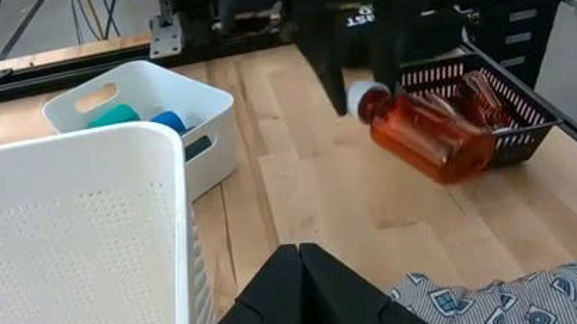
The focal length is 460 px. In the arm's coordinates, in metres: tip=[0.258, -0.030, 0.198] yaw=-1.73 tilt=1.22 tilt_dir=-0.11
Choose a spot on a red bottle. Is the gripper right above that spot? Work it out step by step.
Red bottle: at (417, 129)
Spot straight below the gripper: below the picture
Error right in the picture ≈ 0.075 m
Error up in the picture ≈ 0.161 m
Picture right, in the arm's axes = (cos(yaw), sin(yaw)) = (cos(-1.73), sin(-1.73)) = (-0.159, -0.987)
Picture up, in the arm's axes = (-sin(yaw), cos(yaw)) = (0.987, -0.159)
Move = error right × picture right + error up × picture up = 0.075 × (-0.159, -0.987) + 0.161 × (0.987, -0.159) = (0.147, -0.100) m
New position = tip + move = (0.258, -0.030) + (0.147, -0.100) = (0.405, -0.130) m
Distance to move = √(0.147² + (-0.100)²) = 0.178 m
Lined up (within 0.02 m)? 0.178 ≥ 0.02, so no
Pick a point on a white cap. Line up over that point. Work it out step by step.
White cap: at (361, 86)
Spot straight below the gripper: below the picture
Error right in the picture ≈ 0.050 m
Error up in the picture ≈ 0.214 m
Picture right, in the arm's axes = (cos(yaw), sin(yaw)) = (cos(-1.73), sin(-1.73)) = (-0.159, -0.987)
Picture up, in the arm's axes = (-sin(yaw), cos(yaw)) = (0.987, -0.159)
Move = error right × picture right + error up × picture up = 0.050 × (-0.159, -0.987) + 0.214 × (0.987, -0.159) = (0.203, -0.083) m
New position = tip + move = (0.258, -0.030) + (0.203, -0.083) = (0.461, -0.113) m
Distance to move = √(0.203² + (-0.083)²) = 0.219 m
Lined up already (within 0.02 m)? 0.219 ≥ 0.02, so no
